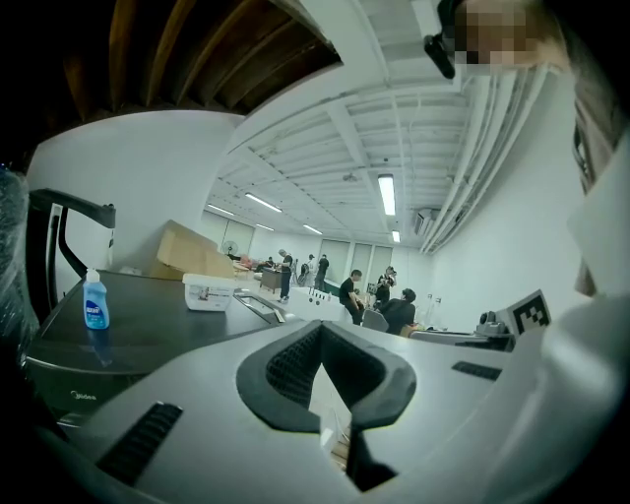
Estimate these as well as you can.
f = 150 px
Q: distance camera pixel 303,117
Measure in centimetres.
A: Its depth is about 136.6 cm.
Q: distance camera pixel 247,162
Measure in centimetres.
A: Its depth is about 218.1 cm.
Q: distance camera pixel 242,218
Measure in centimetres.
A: Its depth is about 503.2 cm.
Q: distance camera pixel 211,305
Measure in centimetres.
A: Its depth is about 37.6 cm.
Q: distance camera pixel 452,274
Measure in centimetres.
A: Its depth is about 241.6 cm.
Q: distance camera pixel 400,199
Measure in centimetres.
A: Its depth is about 258.6 cm.
